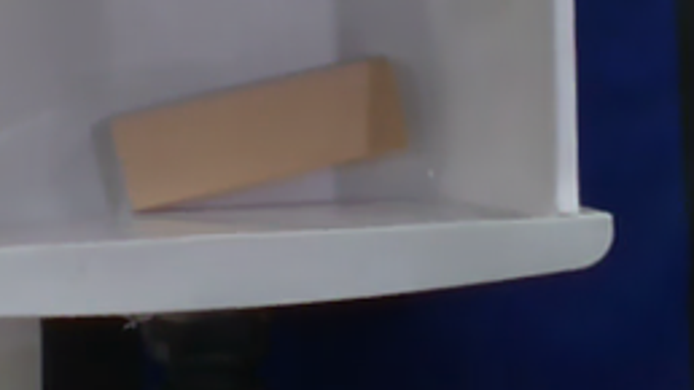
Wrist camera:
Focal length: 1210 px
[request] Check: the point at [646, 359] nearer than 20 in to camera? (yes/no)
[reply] yes
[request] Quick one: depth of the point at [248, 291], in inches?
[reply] 10.1
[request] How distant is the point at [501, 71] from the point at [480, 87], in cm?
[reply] 1.6
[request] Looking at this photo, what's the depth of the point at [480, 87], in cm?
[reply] 31.3
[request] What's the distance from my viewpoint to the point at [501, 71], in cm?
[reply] 29.8
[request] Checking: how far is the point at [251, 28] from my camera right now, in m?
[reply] 0.339
